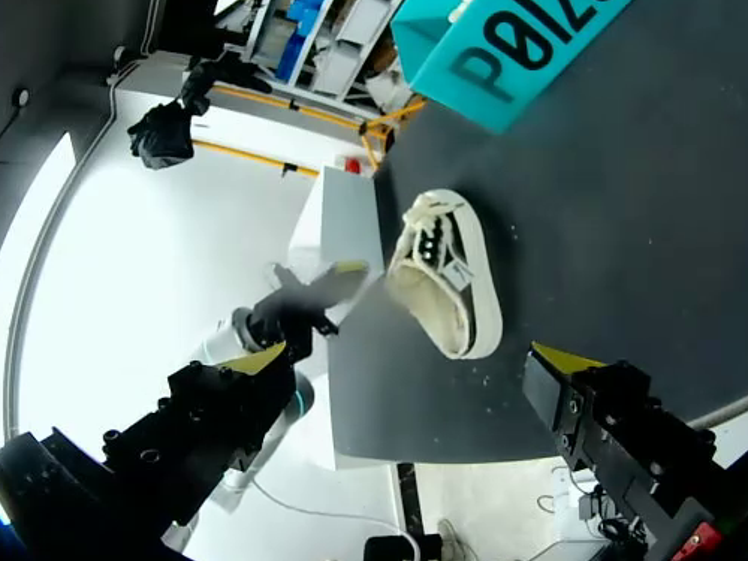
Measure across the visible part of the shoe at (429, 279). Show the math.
Physical span ≈ 13.4 cm
Edges: (387, 289), (488, 267)
Span in pixels = √((488 - 387)² + (289 - 267)²) = 103 px
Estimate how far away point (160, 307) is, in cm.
132.8
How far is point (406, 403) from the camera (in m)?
0.491
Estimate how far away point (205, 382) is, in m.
0.066
